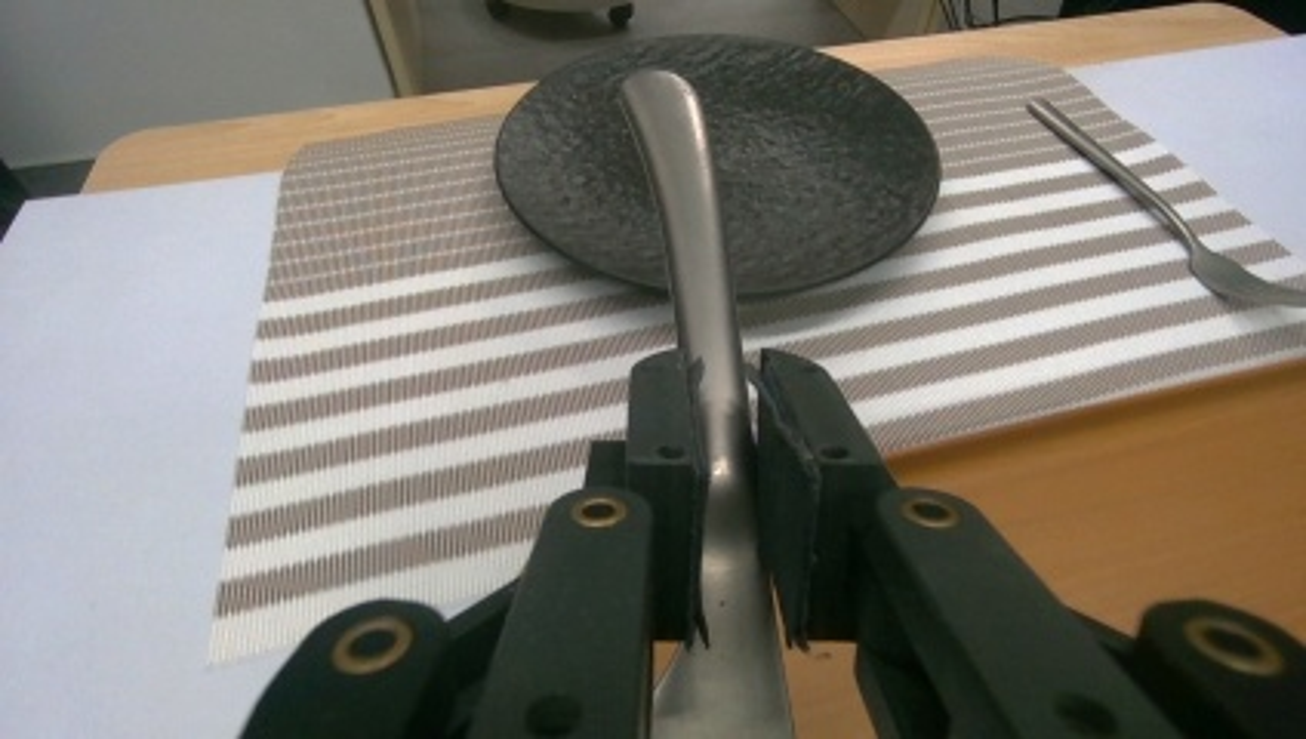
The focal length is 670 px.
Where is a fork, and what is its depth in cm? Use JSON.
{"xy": [1144, 192], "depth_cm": 32.3}
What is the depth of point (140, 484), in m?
0.23
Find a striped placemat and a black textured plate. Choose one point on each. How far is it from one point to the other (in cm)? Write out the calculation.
Striped placemat: at (401, 401), depth ≈ 24.9 cm
Black textured plate: at (817, 152), depth ≈ 33.4 cm
Difference in the image plane ≈ 21.3 cm
Depth difference = 33.4 - 24.9 = 8.5 cm
Total distance = √(difference in the image plane² + depth difference²) = √(21.3² + 8.5²) = 22.9 cm
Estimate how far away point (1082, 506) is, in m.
0.22
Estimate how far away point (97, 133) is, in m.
1.24
